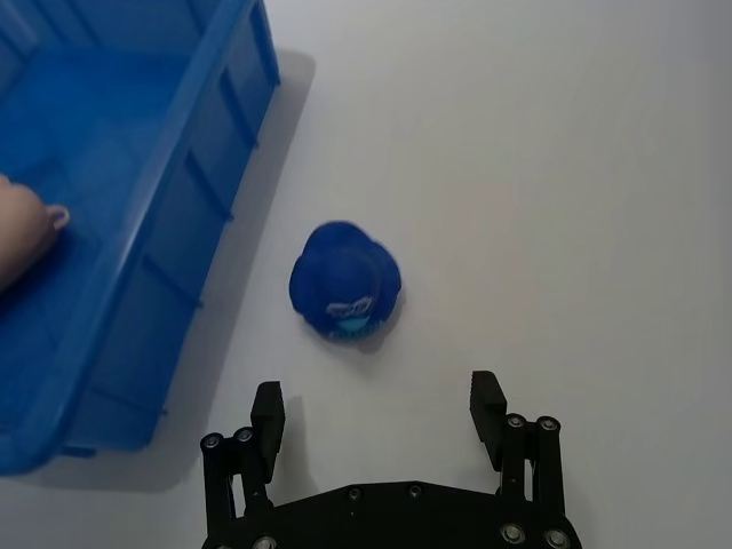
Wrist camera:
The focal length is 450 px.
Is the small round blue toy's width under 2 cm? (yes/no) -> no
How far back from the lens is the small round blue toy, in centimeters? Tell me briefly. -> The small round blue toy sits about 16.6 cm away.
